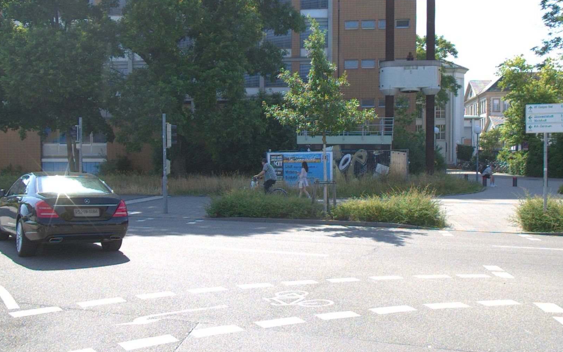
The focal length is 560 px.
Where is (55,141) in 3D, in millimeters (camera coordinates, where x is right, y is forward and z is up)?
(-18580, 46207, 2668)

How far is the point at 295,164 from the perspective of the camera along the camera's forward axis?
27881 mm

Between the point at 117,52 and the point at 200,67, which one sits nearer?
the point at 117,52

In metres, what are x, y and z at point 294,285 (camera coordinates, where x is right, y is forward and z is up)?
(0.17, 7.71, -1.43)

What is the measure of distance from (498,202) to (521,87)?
32.4 meters

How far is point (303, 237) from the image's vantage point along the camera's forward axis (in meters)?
13.7

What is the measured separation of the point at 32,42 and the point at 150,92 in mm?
5822

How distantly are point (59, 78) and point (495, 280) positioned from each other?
925 inches

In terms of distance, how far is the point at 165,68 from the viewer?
100 feet

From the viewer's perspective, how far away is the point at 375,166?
27946 mm

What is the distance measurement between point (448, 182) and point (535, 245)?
1440cm

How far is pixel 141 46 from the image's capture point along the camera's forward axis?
28.0 meters

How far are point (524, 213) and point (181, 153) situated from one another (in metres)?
22.9

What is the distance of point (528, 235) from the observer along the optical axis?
1450 cm

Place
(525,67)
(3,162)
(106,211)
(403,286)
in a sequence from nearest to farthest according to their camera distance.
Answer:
(403,286) < (106,211) < (3,162) < (525,67)

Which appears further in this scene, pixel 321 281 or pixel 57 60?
pixel 57 60

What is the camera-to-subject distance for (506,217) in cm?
1684

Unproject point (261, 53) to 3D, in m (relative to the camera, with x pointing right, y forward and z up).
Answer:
(-1.27, 35.77, 7.42)

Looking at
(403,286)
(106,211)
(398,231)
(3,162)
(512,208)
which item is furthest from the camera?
(3,162)

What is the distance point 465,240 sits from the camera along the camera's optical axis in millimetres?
13398

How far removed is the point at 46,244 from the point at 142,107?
63.6 ft

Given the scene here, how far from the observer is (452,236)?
14223 mm
